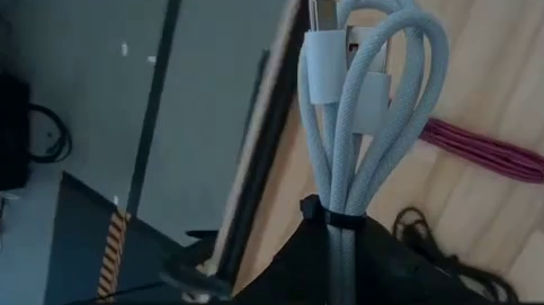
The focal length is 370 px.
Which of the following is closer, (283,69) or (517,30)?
(517,30)

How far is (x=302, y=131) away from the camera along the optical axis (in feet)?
1.269

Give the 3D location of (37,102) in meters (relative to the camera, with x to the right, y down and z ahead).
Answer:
(-1.284, -0.270, 2.156)

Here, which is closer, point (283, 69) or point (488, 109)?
point (488, 109)

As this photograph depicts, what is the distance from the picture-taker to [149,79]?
5.588ft

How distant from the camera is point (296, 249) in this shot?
79 millimetres

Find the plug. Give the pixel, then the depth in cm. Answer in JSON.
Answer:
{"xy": [323, 17], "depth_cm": 10.1}

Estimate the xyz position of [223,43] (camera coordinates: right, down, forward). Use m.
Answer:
(-0.185, -0.427, 1.481)

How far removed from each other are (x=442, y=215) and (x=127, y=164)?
1.735 m

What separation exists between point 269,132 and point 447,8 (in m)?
0.206

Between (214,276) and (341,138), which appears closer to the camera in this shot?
(341,138)

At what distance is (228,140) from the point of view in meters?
1.512

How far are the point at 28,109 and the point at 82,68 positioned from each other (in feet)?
1.624

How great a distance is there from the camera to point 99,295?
205.6 centimetres

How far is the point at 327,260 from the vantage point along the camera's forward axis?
0.246 ft

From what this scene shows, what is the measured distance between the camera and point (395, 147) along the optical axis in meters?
0.095

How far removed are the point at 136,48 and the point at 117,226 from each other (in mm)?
883

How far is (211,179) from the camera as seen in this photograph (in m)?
1.576
